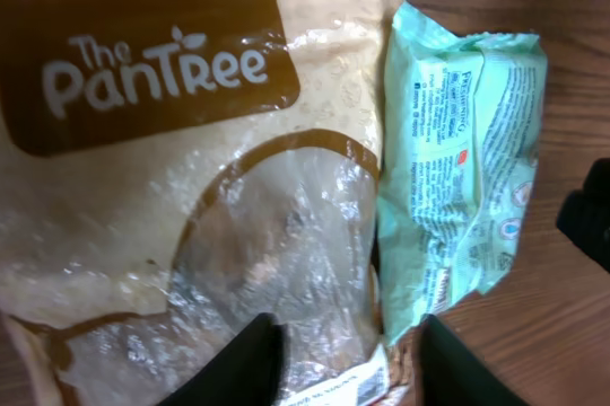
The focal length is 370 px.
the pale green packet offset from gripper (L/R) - Right 4.2 cm
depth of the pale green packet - 12.1 cm
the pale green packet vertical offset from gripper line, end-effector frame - Up 5.5 cm
